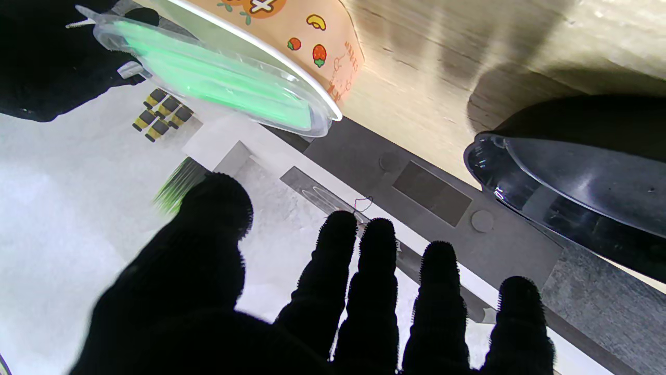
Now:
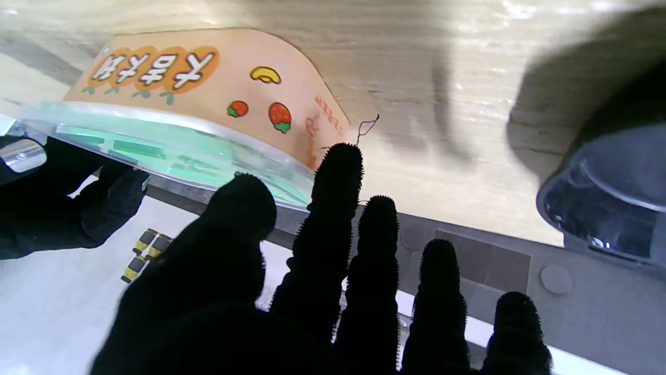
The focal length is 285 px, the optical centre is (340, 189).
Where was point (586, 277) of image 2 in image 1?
[504, 226]
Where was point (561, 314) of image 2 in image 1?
[474, 245]
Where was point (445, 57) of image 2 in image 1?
[439, 49]
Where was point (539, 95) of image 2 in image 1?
[488, 92]
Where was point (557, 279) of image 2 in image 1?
[483, 222]
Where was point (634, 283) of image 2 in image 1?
[535, 240]
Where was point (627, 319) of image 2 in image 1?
[518, 261]
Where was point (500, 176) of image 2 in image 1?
[461, 134]
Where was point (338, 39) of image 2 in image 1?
[374, 10]
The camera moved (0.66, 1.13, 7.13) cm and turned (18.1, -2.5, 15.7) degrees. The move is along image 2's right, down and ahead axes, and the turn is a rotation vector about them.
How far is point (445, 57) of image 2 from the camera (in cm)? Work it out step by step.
In image 1: (439, 49)
Lens distortion: small
Without the rotation = (439, 49) rotated by (-18.1, 2.5, -15.7) degrees = (415, 126)
Parallax in y = 126 - 57 = 69 px
Pixels from centre = 126 - 189 = -63 px
Depth = (focal length * move down - pixels from centre * move ahead) / parallax = (285 * 1.13 - (-63) * 7.13) / 69 = (322.05 - (-449.19)) / 69 = 771.24 / 69 = 11.2 cm
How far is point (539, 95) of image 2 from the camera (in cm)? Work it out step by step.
In image 1: (488, 92)
Lens distortion: small
Without the rotation = (488, 92) rotated by (-18.1, 2.5, -15.7) degrees = (474, 148)
Parallax in x = 474 - 539 = -65 px
Pixels from centre = 474 - 340 = 134 px
Depth = (focal length * move right - pixels from centre * move ahead) / parallax = (285 * 0.66 - 134 * 7.13) / (-65) = (188.1 - 955.42) / (-65) = -767.32 / (-65) = 11.8 cm
